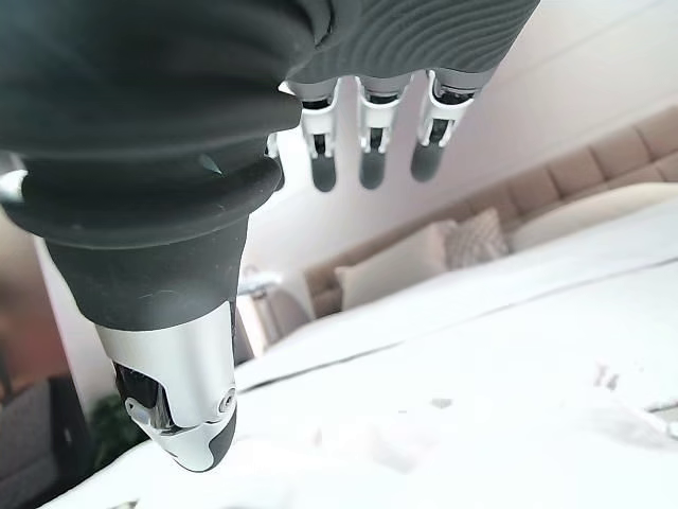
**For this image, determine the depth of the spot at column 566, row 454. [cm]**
Approximately 21.4cm

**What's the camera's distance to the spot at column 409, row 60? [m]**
Approximately 0.095m

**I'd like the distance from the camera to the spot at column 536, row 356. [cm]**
Approximately 43.8cm

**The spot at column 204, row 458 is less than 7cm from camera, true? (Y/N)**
N

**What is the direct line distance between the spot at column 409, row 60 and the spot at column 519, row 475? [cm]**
Approximately 23.9cm

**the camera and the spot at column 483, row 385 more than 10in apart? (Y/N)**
Y

